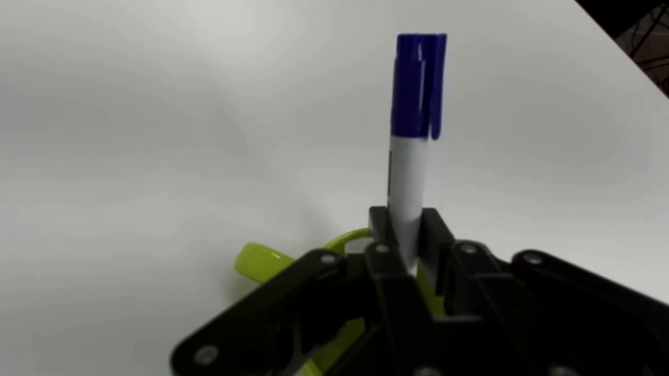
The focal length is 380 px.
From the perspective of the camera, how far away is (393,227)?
15.6cm

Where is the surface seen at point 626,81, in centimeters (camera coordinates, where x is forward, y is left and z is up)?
(35.2, -26.6, 9.9)

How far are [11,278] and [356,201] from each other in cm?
23.6

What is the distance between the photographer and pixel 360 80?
1.051 ft

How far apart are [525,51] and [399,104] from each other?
270mm

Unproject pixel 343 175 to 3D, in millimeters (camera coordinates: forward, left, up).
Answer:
(296, -5, 11)

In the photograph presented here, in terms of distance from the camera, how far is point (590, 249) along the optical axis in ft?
0.987

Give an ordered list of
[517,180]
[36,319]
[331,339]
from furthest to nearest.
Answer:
[517,180] → [36,319] → [331,339]

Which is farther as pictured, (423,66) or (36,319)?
(36,319)

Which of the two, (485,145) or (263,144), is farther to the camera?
(485,145)

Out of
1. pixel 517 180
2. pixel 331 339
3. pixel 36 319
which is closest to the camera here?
pixel 331 339

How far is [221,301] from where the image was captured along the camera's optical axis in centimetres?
26.2

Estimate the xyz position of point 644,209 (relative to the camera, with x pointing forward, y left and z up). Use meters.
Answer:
(0.316, -0.253, -0.016)

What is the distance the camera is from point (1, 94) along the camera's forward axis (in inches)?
11.15

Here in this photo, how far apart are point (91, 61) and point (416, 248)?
0.291 m

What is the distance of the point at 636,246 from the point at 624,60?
0.581 feet

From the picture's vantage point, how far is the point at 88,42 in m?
0.302

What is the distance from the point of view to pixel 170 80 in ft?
0.988

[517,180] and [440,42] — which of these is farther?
[517,180]

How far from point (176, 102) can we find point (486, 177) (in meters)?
0.251

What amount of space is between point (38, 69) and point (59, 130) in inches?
2.16

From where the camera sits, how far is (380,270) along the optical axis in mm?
114

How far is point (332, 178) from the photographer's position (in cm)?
29.4
